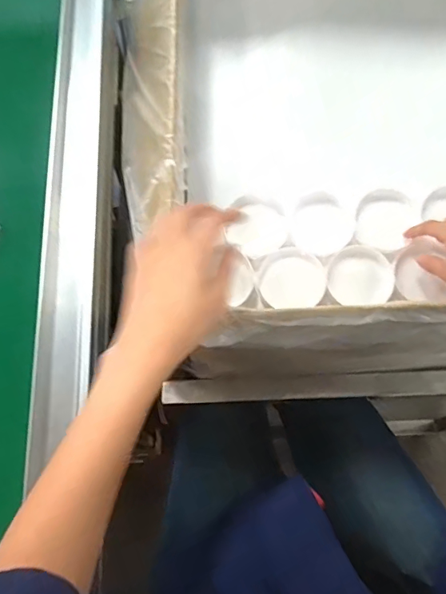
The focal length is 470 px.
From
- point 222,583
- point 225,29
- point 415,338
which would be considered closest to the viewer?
point 222,583

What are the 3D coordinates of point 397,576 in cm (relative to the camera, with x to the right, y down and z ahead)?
(17.2, 27.6, 46.0)

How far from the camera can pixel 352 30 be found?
65.4 centimetres

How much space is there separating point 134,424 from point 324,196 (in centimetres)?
41.5

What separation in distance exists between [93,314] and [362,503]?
35.5cm

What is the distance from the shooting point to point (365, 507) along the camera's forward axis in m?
0.52

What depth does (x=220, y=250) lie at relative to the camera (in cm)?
39.4

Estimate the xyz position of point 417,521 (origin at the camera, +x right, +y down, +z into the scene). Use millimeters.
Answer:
(213, 246, 513)

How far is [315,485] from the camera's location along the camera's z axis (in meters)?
0.56

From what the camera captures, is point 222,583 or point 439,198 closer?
point 222,583

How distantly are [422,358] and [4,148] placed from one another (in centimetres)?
67.2

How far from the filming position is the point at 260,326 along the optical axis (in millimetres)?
449

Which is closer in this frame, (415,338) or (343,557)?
(343,557)

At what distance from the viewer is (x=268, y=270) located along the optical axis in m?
0.55

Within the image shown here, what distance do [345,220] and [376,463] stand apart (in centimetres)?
28.9

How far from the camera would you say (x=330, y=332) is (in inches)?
18.49

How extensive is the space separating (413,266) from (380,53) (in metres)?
0.32

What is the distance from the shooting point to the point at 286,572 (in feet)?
1.27

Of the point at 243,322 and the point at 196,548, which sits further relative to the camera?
the point at 196,548

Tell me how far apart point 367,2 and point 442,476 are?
38.95 inches

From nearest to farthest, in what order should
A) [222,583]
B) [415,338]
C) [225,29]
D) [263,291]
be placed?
[222,583], [415,338], [263,291], [225,29]

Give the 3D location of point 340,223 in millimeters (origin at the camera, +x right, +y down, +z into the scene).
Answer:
(141, -89, 561)

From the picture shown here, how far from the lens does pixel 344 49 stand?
2.178 ft
